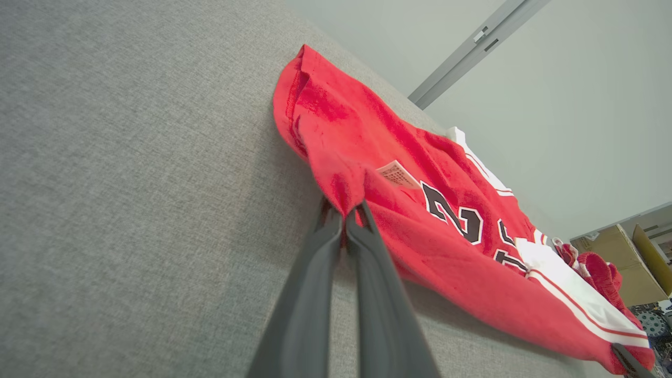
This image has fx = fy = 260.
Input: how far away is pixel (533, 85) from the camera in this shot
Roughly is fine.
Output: 64 centimetres
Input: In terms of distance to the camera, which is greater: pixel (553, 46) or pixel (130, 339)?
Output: Pixel (553, 46)
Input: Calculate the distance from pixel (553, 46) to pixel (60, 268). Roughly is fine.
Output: 86 centimetres
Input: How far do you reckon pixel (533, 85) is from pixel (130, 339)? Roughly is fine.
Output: 86 centimetres
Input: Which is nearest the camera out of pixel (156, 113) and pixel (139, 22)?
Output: Pixel (156, 113)
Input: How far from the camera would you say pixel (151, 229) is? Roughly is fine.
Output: 11 centimetres
